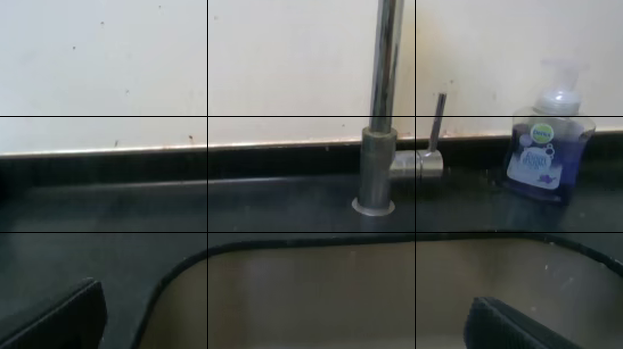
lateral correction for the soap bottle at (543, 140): right 27.2 cm
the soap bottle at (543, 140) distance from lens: 39.8 cm
